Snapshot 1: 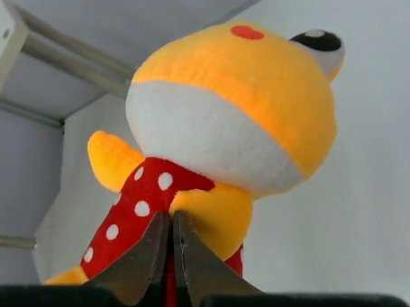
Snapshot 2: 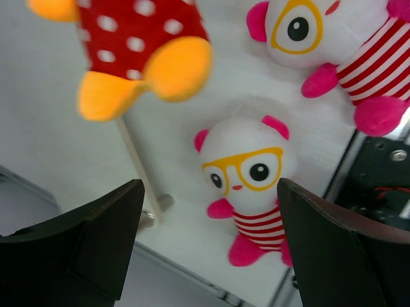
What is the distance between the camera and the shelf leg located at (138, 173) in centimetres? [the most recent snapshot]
36.5

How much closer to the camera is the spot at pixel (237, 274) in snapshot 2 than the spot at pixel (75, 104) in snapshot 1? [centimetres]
54.2

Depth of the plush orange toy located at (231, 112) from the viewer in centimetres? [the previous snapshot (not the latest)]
14.2

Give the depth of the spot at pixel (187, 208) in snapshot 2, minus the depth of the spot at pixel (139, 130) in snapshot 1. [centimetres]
26.5

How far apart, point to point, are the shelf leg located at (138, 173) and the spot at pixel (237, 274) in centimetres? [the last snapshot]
23.8

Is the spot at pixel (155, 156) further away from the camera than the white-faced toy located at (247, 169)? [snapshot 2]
Yes.

